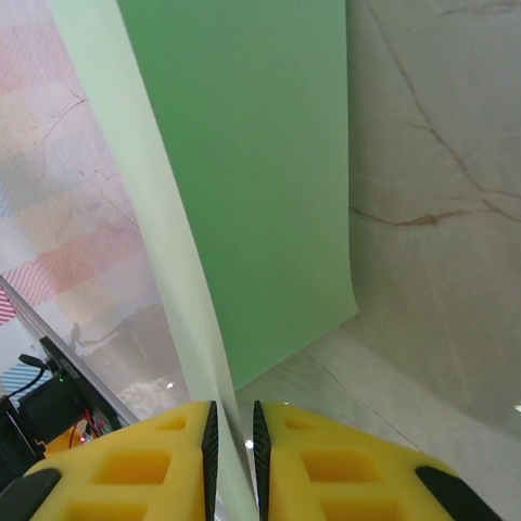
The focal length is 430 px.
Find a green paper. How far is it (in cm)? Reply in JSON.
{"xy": [244, 76], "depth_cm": 6.6}
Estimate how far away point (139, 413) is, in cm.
33.9
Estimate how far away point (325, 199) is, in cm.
8.1
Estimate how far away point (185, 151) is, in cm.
6.8
